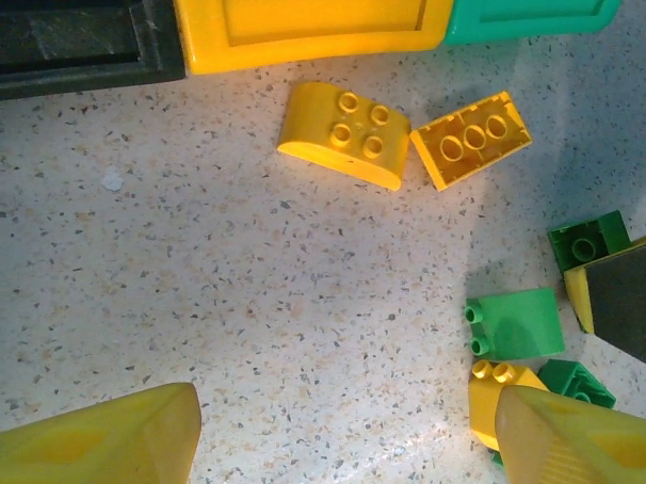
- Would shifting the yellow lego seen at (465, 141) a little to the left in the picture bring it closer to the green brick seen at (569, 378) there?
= no
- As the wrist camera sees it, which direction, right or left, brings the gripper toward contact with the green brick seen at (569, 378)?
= right
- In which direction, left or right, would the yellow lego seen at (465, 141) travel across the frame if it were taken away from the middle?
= right
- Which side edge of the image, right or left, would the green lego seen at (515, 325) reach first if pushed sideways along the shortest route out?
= right
